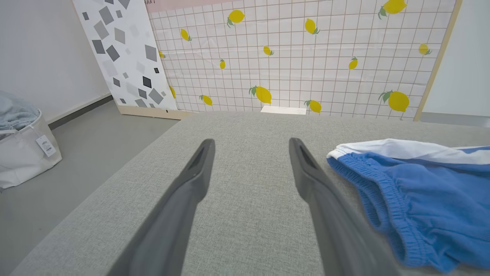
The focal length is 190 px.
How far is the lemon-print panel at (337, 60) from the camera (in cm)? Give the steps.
Actual span ≈ 127.0 cm
Opposite edges: (161, 60), (436, 60)
Span in pixels = 436 - 161 = 275 px
Depth = focal length * actual span / span in pixels = 190 * 127.0 / 275 = 87.7 cm
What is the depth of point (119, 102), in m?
1.413
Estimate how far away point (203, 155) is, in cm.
9.4
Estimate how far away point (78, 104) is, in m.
1.549
